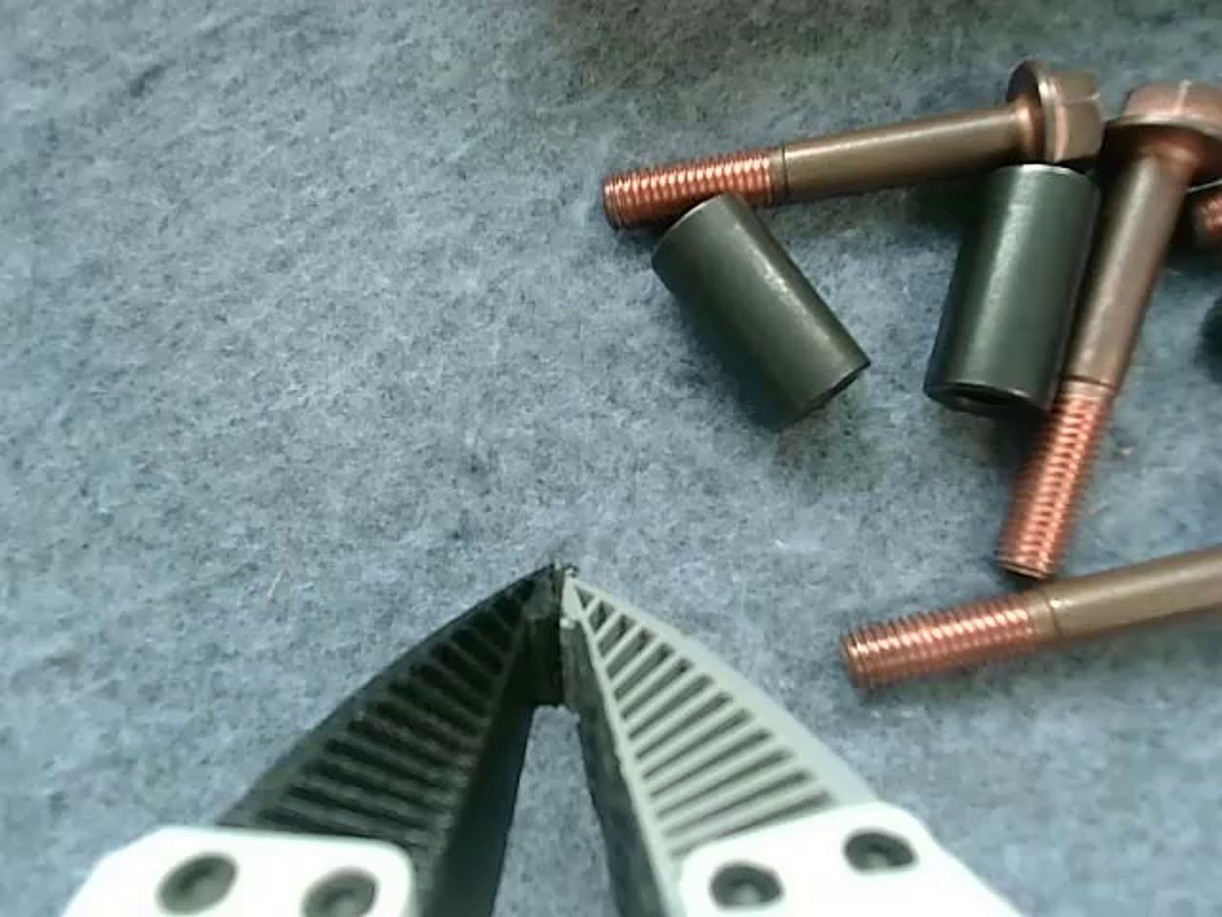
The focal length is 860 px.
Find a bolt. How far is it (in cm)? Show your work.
Pixel: (1165, 144)
Edges: (1055, 569), (1182, 83)
Span in the image = √((1182 - 1055)² + (569 - 83)²) = 502 px
Actual span ≈ 7.2 cm
Distance from the camera = focal length × actual span / span in the image = 860 × 7.2 / 502 = 12.3 cm
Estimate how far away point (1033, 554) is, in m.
0.126
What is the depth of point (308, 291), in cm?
15.3
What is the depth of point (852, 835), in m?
0.077
